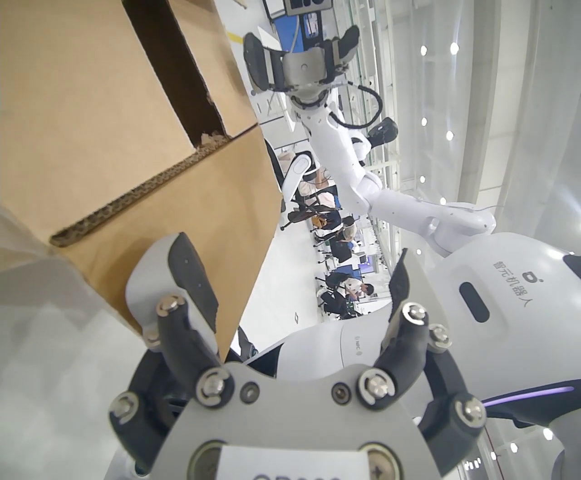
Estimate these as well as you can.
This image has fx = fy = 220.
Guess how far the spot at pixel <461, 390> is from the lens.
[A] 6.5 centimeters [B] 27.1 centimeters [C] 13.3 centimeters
A
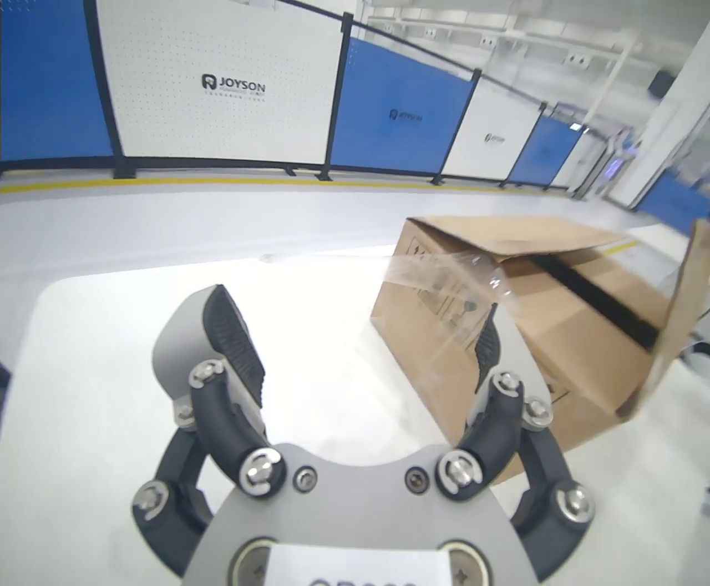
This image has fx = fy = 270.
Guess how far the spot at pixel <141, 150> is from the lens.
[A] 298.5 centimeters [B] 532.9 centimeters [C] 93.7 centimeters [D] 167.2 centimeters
D
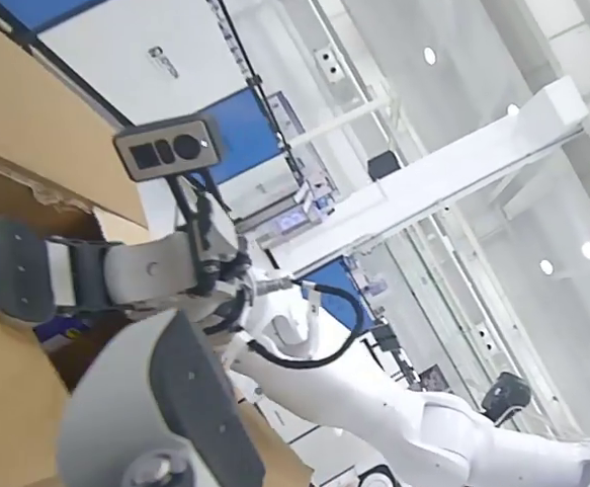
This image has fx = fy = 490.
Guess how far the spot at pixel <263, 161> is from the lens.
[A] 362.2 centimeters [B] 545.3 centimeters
B
